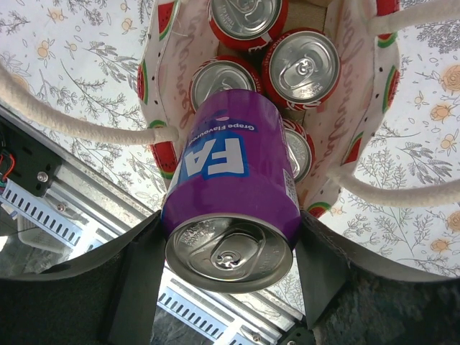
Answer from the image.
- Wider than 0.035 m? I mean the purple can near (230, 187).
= yes
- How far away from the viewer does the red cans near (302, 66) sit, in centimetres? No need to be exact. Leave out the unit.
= 22
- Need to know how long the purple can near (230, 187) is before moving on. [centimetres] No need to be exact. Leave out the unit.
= 11
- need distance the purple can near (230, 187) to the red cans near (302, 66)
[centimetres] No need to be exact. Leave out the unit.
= 15
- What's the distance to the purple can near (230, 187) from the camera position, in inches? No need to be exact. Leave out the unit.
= 4
